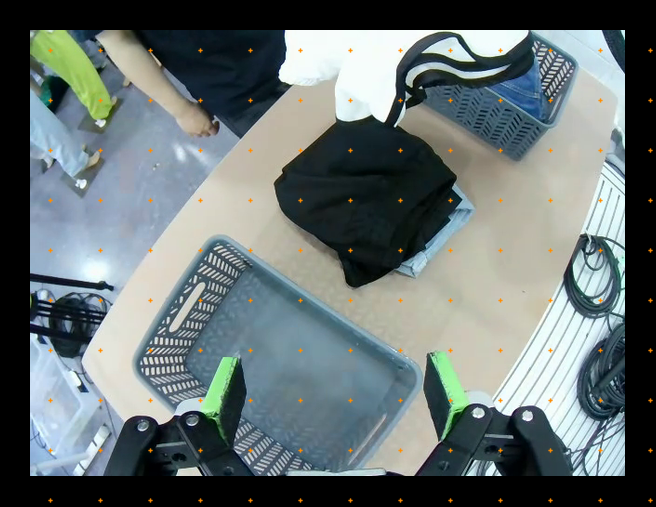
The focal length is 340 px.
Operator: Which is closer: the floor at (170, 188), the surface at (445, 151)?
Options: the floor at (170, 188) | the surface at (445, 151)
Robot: the surface at (445, 151)
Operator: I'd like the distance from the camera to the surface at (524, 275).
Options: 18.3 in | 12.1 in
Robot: 18.3 in
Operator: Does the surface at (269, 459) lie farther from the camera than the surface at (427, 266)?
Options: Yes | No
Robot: No
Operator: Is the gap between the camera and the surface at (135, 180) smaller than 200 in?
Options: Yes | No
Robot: Yes
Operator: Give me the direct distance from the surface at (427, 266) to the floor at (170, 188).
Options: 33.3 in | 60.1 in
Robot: 60.1 in
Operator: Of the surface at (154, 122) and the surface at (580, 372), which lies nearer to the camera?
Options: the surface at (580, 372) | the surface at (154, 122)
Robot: the surface at (580, 372)
